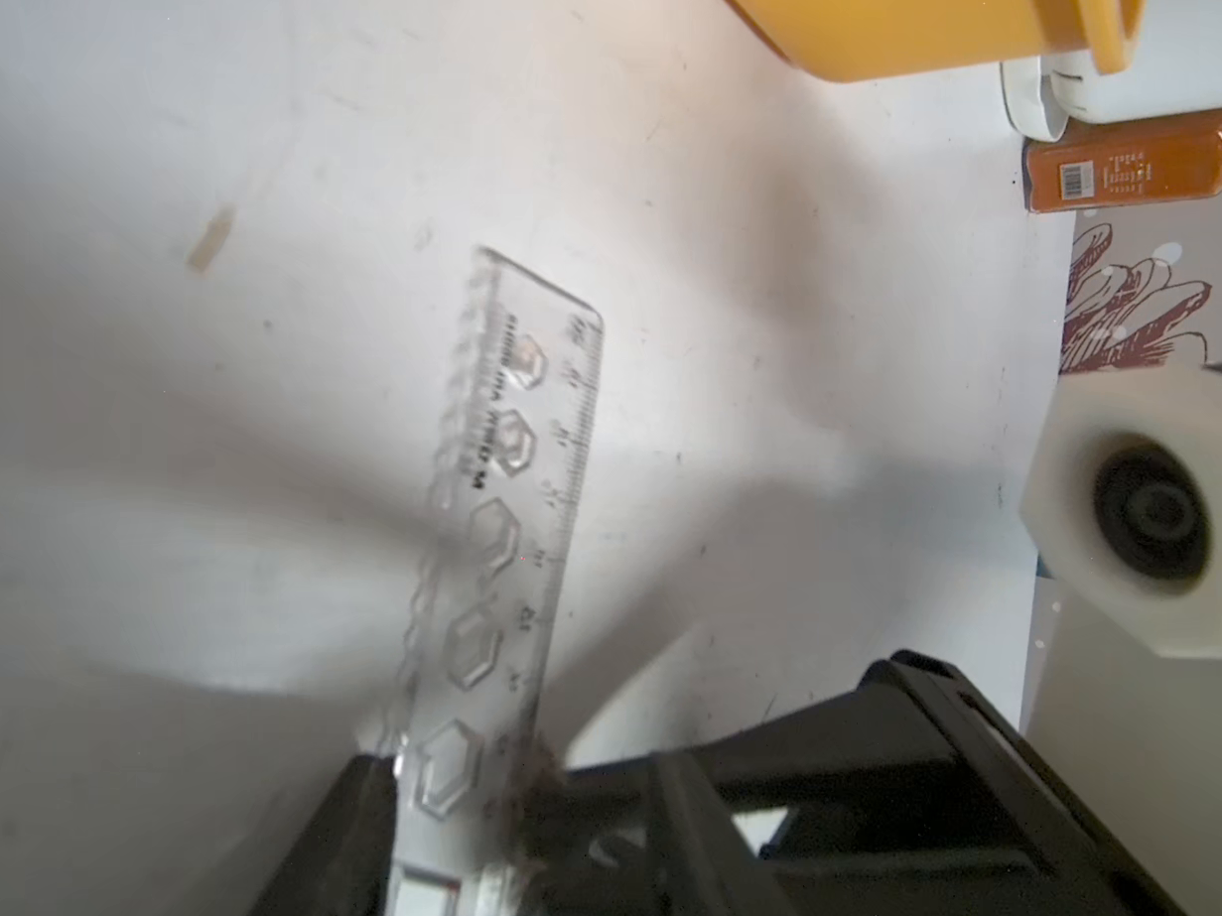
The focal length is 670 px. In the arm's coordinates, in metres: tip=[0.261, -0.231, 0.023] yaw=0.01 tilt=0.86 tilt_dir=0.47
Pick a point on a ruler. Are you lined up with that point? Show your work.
Ruler: at (516, 433)
Spot straight below the gripper: (449, 731)
Gap right in the picture ≈ 0.014 m
Gap up in the picture ≈ 0.044 m
Picture right, in the arm's axes = (cos(yaw), sin(yaw)) = (cos(0.01), sin(0.01)) = (1.000, 0.010)
Picture up, in the arm's axes = (-sin(yaw), cos(yaw)) = (-0.010, 1.000)
Move = gap right · picture right + gap up · picture up = 0.014 · (1.000, 0.010) + 0.044 · (-0.010, 1.000) = (0.014, 0.044) m
New position = tip + move = (0.261, -0.231) + (0.014, 0.044) = (0.275, -0.187) m
Length of the move = √(0.014² + 0.044²) = 0.046 m
Lined up (within 0.02 m)? 0.046 ≥ 0.02, so no
